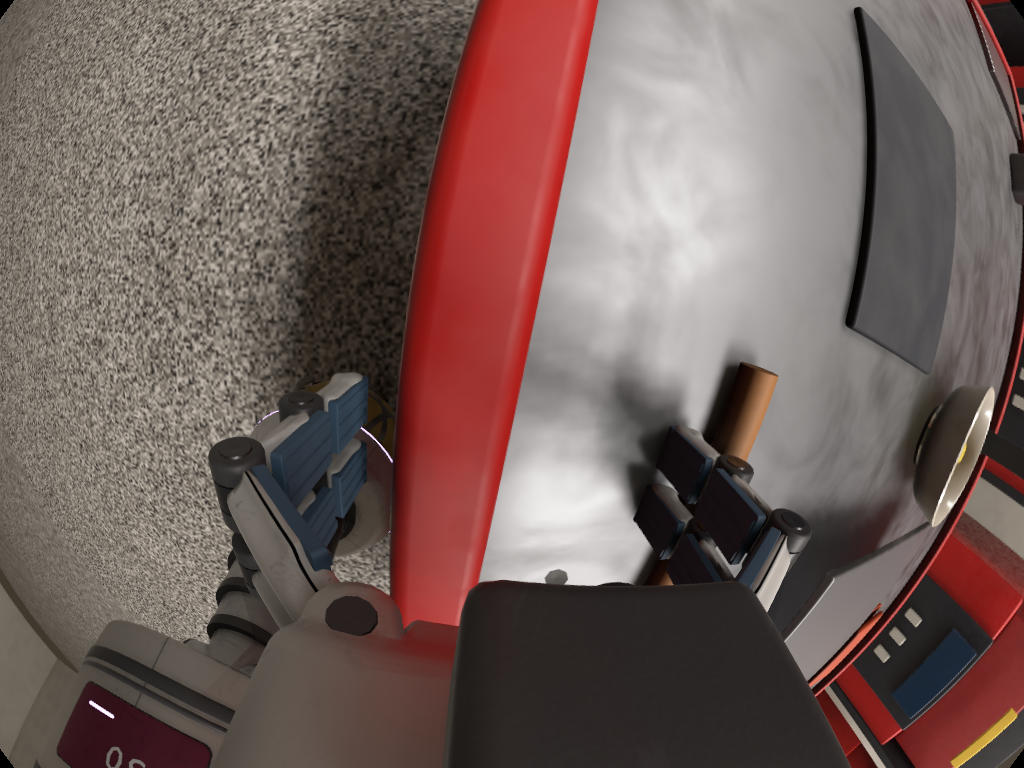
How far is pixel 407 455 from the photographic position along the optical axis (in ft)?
0.34

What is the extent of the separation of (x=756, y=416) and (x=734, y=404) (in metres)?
0.01

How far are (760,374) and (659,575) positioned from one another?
106 mm

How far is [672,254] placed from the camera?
12.0 centimetres

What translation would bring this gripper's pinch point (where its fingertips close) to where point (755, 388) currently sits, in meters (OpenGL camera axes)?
(0.092, 0.027, 0.021)

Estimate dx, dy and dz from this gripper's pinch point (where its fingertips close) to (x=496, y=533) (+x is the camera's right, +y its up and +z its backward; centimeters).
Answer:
(-0.8, -3.3, -0.1)

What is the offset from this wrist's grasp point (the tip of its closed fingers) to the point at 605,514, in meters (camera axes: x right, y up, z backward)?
(0.038, -0.028, -0.006)

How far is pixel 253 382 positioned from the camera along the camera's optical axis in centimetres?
93.6

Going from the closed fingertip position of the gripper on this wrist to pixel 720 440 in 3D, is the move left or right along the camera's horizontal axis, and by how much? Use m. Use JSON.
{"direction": "right", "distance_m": 0.084}

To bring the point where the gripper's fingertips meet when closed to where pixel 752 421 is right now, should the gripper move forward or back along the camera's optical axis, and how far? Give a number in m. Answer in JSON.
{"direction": "back", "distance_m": 0.019}

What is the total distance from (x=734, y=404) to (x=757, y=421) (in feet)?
0.04

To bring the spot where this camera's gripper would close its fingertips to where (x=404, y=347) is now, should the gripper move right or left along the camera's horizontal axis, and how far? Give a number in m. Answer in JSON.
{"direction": "left", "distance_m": 0.030}

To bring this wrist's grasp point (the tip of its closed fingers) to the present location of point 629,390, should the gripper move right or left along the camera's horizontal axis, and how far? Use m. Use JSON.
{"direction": "right", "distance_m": 0.041}

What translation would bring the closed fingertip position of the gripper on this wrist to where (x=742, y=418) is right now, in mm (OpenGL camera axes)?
(89, 15, 17)

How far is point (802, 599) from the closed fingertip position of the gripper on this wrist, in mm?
330

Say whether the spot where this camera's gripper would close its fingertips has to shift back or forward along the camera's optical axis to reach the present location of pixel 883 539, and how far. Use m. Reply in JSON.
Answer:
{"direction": "forward", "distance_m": 0.101}

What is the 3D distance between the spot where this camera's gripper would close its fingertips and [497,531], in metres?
0.03

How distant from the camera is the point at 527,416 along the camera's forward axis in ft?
0.43

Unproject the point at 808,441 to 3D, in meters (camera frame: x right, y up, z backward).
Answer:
(0.163, -0.032, -0.163)

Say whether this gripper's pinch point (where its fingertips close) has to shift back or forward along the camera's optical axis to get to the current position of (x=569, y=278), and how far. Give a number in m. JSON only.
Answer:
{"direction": "back", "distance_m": 0.029}
